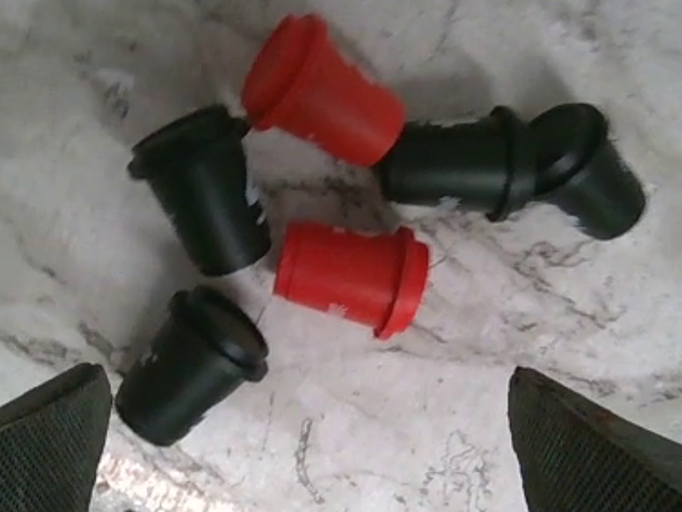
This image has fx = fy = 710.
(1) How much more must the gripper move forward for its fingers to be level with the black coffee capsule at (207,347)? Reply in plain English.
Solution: Measured along the approach axis, the fingertips are short of the black coffee capsule at (207,347) by 3.2 centimetres.
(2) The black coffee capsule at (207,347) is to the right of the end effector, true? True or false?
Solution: false
